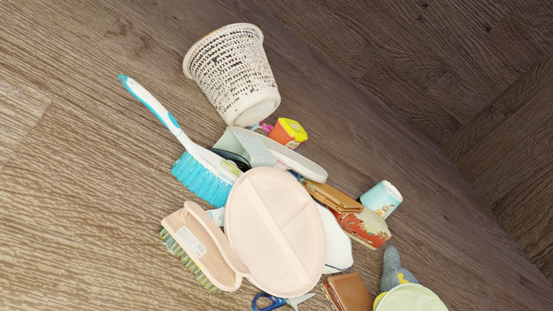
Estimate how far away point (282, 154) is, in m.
0.930
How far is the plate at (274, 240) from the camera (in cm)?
68.9
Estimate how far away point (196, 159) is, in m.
0.665
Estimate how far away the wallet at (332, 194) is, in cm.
94.2
